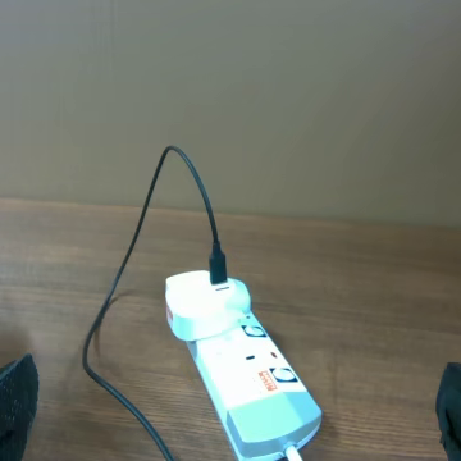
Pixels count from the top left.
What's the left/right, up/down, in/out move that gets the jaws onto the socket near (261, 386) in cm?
right: 2, then down: 16, then forward: 16

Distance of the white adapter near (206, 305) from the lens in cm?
34

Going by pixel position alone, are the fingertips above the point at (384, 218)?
no

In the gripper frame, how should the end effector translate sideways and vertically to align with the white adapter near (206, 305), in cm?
left: 3, then down: 12

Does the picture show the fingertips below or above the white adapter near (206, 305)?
below

